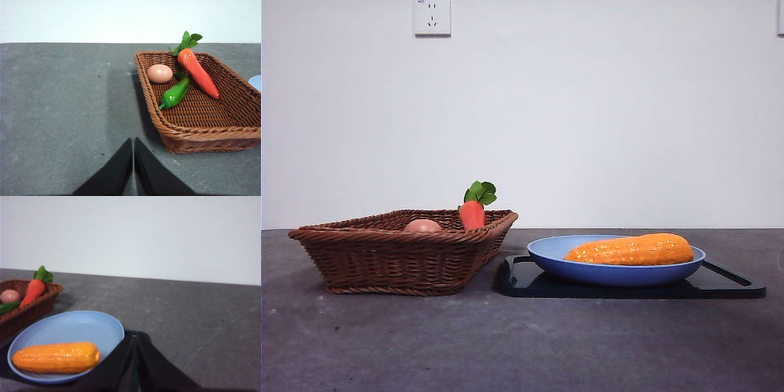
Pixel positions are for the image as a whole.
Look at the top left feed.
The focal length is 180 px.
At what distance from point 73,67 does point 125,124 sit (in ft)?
0.870

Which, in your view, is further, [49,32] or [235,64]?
[49,32]

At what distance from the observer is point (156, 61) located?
18.10 inches

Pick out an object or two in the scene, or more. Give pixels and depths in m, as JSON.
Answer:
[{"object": "pinkish-tan egg", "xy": [159, 73], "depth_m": 0.404}, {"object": "basket", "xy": [196, 131], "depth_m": 0.216}, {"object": "red-orange carrot", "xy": [197, 73], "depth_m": 0.400}, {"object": "green pepper", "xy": [175, 92], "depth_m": 0.337}]

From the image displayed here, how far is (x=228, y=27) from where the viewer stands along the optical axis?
0.760m

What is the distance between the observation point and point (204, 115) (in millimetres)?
336

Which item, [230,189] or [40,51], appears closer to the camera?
[230,189]

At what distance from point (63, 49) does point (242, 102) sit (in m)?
0.537

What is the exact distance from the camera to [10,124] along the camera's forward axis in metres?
0.301

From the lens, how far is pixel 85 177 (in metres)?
0.231

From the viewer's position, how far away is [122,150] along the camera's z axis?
101 millimetres

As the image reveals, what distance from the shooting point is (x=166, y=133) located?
22.0cm

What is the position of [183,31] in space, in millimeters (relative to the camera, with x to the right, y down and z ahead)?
(196, -262, 733)

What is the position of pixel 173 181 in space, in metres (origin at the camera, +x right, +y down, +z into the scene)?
(0.015, 0.033, 0.073)

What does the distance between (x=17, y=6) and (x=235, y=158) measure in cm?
70.5

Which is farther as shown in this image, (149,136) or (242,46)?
(242,46)

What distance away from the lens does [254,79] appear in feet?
1.478

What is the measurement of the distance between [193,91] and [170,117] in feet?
0.387
